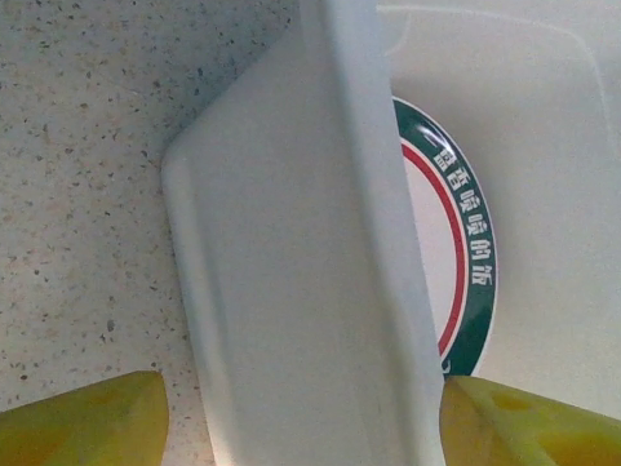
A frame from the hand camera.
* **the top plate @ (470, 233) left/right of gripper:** Right
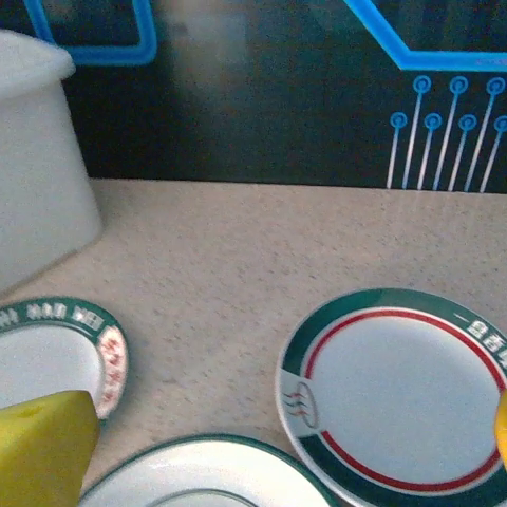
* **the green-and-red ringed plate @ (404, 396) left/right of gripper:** Right
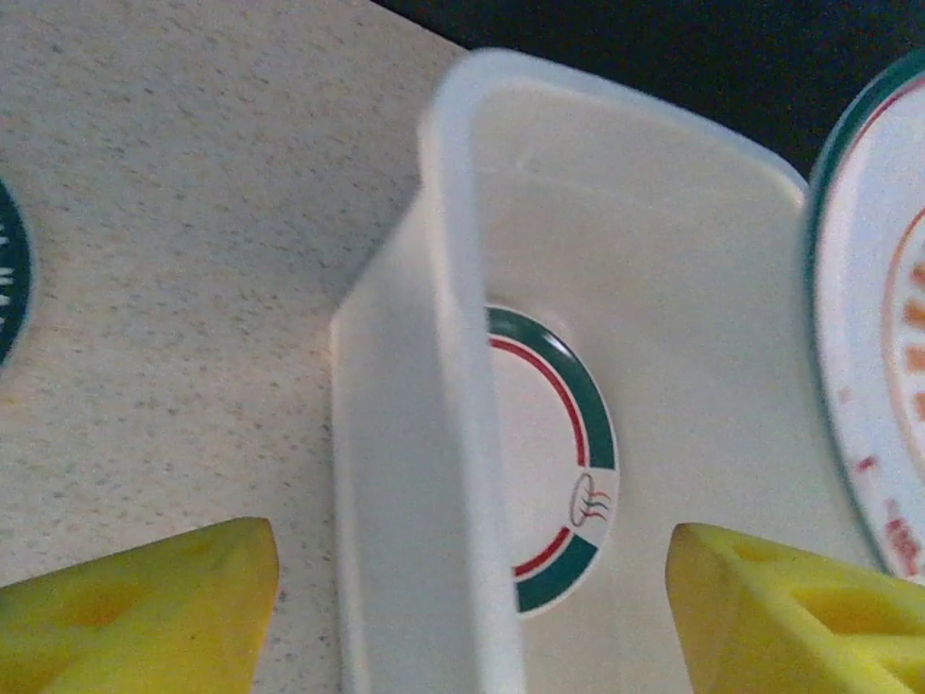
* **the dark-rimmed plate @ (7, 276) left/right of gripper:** Left
